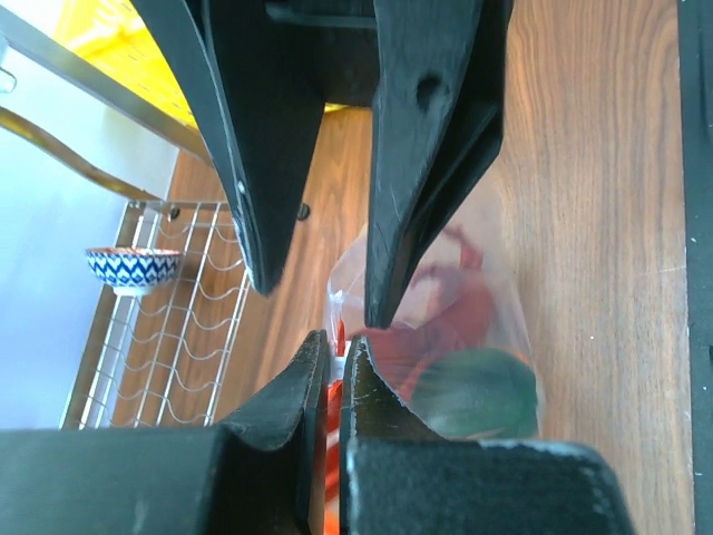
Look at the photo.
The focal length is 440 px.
**Question:** How far is the surface at (201, 219) from where the picture was taken? Answer in metres.
**Answer:** 0.633 m

**Question:** Distance from the surface at (658, 382) to the surface at (201, 219)? Answer in metres.
**Answer:** 0.580 m

**Question:** What's the length of the vector from the surface at (594, 275) to the surface at (664, 501)? Answer in metres.
**Answer:** 0.185 m

**Question:** Give me the depth of the surface at (664, 501). Answer in metres.
**Answer:** 0.331 m

**Question:** How far is the surface at (234, 52) from where the picture was taken? Answer in metres.
**Answer:** 0.116 m

**Question:** Between the surface at (128, 21) and the surface at (658, 382), which is nearer the lens?
**Answer:** The surface at (658, 382)

**Question:** Estimate, in the real 3D scene, the distance from the surface at (611, 45) to the surface at (234, 52). Answer in metres.
**Answer:** 0.473 m

**Question:** Tell me the distance from the viewpoint to the surface at (594, 275). Answer in metres.
**Answer:** 0.395 m

